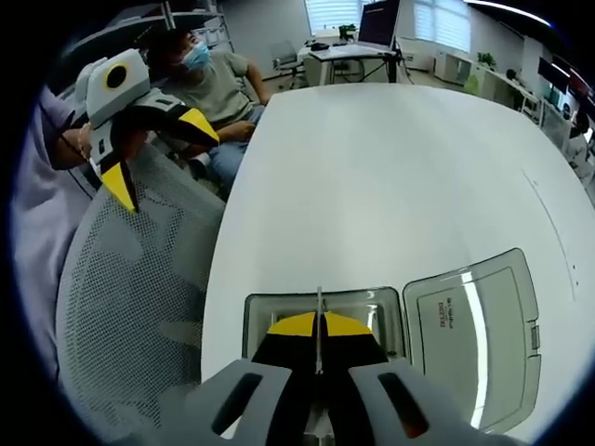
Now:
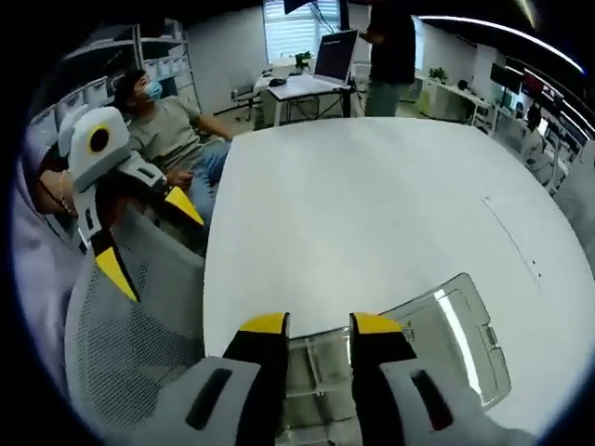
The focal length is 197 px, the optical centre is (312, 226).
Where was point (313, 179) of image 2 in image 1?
[354, 133]
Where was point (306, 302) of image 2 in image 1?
[330, 258]
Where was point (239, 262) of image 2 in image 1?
[262, 209]
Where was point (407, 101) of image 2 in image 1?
[455, 83]
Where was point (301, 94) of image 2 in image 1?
[344, 56]
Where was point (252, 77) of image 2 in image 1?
[295, 48]
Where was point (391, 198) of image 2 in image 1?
[437, 161]
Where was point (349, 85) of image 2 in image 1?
[394, 52]
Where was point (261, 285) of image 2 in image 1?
[282, 235]
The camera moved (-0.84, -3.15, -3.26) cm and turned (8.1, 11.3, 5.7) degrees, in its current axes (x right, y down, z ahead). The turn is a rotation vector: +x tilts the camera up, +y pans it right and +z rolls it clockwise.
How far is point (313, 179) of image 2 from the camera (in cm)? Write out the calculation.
Match in image 1: (354, 133)
Lens distortion: too large to triangulate
Depth by eye ≈ 38.3 cm
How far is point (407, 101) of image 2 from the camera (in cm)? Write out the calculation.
Match in image 1: (455, 83)
Lens distortion: too large to triangulate
Depth by eye ≈ 342.2 cm
